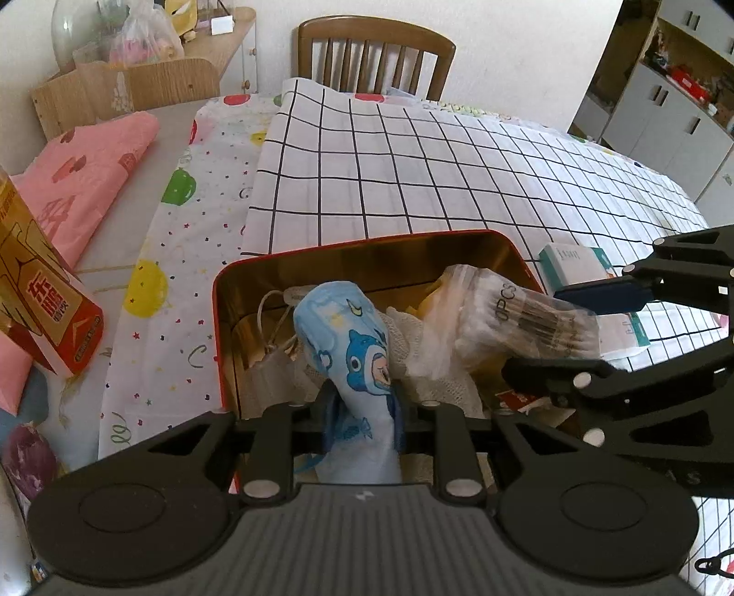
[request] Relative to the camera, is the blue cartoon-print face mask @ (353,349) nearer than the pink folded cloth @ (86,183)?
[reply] yes
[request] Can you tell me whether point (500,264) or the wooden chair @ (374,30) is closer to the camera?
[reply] point (500,264)
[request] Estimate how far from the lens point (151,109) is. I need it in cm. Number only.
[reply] 38.2
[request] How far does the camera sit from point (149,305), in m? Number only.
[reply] 0.214
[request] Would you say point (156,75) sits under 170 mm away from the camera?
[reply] no
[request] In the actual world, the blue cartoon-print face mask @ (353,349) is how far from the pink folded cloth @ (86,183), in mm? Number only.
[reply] 340
